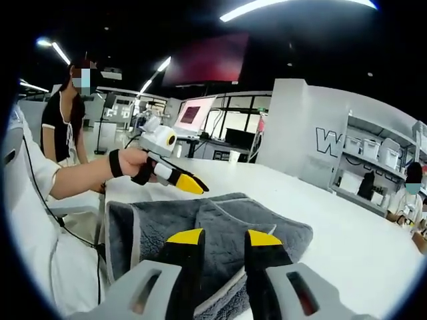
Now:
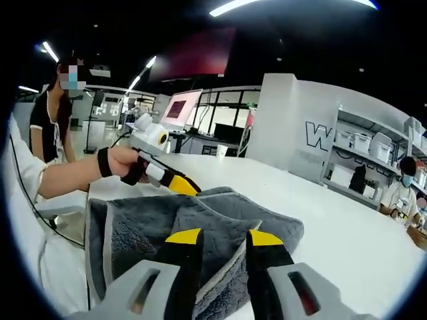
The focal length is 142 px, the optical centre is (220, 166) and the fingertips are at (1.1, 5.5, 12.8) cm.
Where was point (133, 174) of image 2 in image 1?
[143, 174]
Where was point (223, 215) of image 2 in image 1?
[238, 219]
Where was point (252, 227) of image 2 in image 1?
[266, 231]
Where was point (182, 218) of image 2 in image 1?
[202, 221]
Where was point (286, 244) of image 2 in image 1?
[295, 247]
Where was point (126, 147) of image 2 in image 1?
[136, 148]
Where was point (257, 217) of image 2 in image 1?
[270, 222]
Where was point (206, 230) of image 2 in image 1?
[224, 232]
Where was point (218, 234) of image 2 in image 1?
[236, 237]
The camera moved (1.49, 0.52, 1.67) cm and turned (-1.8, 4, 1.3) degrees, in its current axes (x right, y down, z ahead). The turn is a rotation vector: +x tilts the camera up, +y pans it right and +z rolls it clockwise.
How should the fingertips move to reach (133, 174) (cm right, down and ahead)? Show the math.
Same point in image 1: (143, 174)
Lens distortion: too large to triangulate
Depth ≈ 25.1 cm
Right of the camera ≈ -18.1 cm
Down from the camera ≈ 1.6 cm
From the fingertips = (right, down, depth) - fingertips = (-18.1, 1.6, 25.1) - (1.1, 5.5, 12.8) = (-19.2, -3.9, 12.3) cm
Is that point where the fingertips would close? no
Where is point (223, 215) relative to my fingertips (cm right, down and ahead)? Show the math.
Same point in image 1: (238, 219)
Lens distortion: small
Corrected for the turn = (238, 219) rotated by (1.8, -4, -1.3) degrees = (229, 213)
Shift in x = 229 - 223 = 6 px, too small to triangulate
Depth ≈ 24.2 cm
Right of the camera ≈ 0.4 cm
Down from the camera ≈ 8.7 cm
From the fingertips = (right, down, depth) - fingertips = (0.4, 8.7, 24.2) - (1.1, 5.5, 12.8) = (-0.7, 3.2, 11.4) cm
Is that point where the fingertips would close? no
